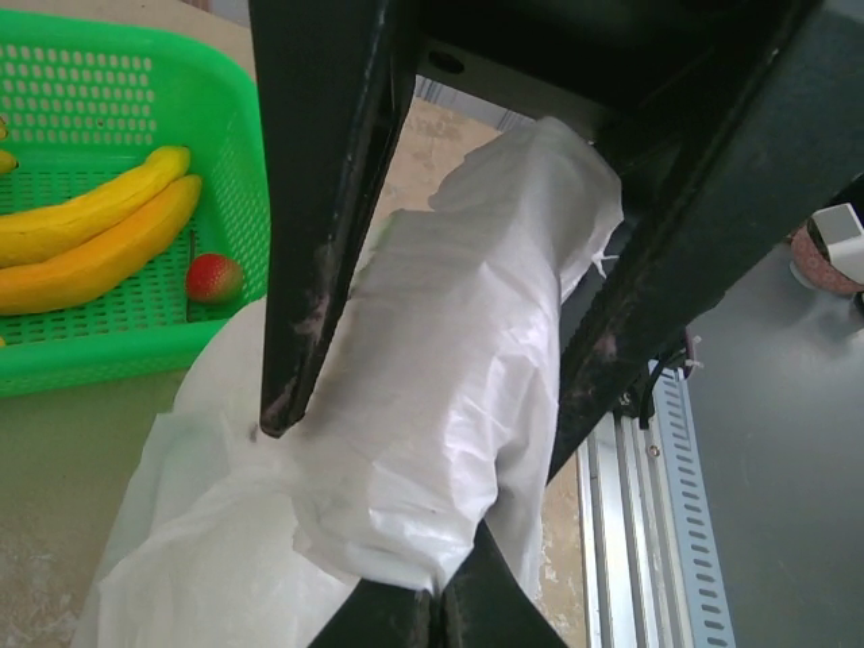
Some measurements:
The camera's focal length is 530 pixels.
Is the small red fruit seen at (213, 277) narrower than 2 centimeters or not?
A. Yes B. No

B.

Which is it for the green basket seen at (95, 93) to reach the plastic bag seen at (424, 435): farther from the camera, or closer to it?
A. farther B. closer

B.

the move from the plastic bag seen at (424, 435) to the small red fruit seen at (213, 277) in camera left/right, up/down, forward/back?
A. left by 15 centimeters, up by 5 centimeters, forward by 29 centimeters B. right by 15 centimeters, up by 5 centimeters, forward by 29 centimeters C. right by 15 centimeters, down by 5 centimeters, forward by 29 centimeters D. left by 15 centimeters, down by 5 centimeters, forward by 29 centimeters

A.

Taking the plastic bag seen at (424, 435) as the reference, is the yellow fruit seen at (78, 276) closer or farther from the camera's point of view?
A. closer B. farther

B.

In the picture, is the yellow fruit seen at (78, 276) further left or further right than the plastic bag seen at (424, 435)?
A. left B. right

A.

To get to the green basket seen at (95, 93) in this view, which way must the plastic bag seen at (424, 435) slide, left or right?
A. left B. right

A.

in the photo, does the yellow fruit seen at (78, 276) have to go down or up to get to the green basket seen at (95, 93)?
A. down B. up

B.

